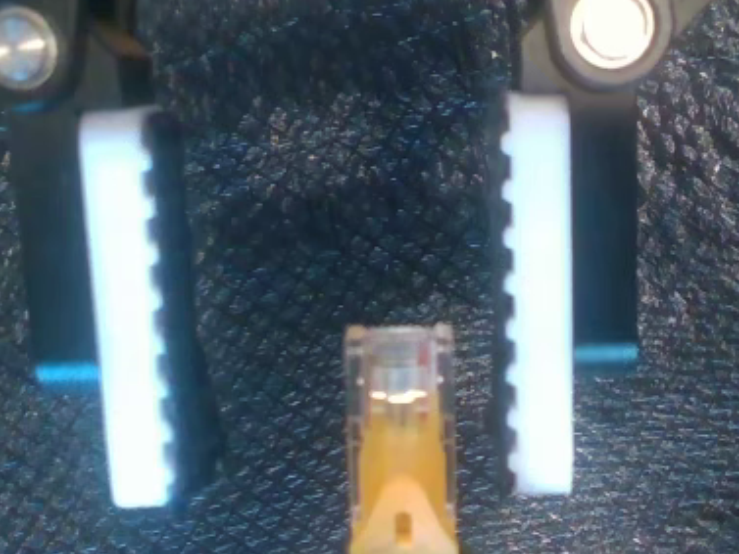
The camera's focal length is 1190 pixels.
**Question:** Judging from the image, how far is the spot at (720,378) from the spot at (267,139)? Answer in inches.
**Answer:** ~7.8 inches

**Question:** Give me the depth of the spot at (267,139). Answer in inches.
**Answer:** Approximately 18.6 inches.

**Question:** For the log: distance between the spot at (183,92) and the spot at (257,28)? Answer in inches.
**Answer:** They're about 1.5 inches apart.

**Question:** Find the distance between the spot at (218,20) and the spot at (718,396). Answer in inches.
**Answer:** Roughly 9.6 inches in a straight line.

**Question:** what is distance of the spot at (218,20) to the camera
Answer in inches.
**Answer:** 18.9 inches or so.

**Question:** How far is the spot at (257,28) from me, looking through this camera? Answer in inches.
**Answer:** About 18.8 inches.

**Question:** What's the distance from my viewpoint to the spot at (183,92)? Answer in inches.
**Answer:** Depth: 18.8 inches.

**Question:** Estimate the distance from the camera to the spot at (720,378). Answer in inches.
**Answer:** Looks like 18.0 inches.

